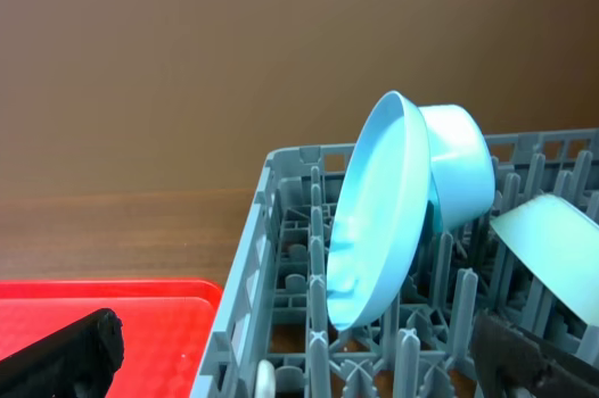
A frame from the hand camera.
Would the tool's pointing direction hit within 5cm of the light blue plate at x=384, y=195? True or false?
false

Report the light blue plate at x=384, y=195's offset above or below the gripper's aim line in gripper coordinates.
down 6.9cm

